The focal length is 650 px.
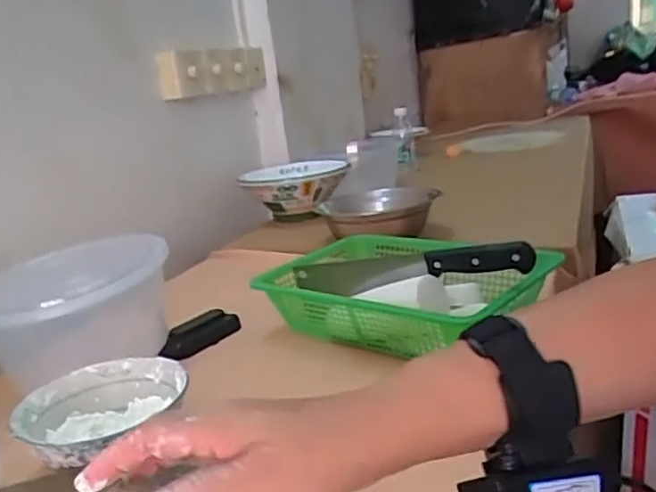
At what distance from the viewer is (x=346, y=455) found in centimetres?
29.5

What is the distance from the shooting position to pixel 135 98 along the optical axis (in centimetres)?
127.3

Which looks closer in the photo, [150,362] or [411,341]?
[150,362]

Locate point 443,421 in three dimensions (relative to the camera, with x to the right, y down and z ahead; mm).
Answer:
(55, 84, 316)

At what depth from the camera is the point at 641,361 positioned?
0.324 metres

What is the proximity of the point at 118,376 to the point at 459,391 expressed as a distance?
39.9cm

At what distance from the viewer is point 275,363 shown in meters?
0.741

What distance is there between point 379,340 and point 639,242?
38.1 centimetres

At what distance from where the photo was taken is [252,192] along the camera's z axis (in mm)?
1324

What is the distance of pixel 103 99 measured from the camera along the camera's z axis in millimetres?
1275

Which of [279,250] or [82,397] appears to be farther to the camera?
[279,250]

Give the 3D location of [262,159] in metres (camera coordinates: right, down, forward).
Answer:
(-0.164, -0.214, 1.620)

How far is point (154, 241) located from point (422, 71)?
227.9 cm

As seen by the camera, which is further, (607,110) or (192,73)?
(607,110)

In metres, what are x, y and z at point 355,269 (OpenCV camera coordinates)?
(0.032, 0.028, 0.770)

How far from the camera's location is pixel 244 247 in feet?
3.855

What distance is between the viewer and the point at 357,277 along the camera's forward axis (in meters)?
0.774

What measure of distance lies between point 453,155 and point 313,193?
708mm

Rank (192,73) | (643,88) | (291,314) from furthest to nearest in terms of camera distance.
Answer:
(643,88)
(192,73)
(291,314)

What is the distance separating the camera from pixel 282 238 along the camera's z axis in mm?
1184

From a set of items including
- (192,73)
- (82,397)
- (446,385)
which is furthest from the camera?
(192,73)

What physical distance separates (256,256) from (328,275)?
39.4 centimetres

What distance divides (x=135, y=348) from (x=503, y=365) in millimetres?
529
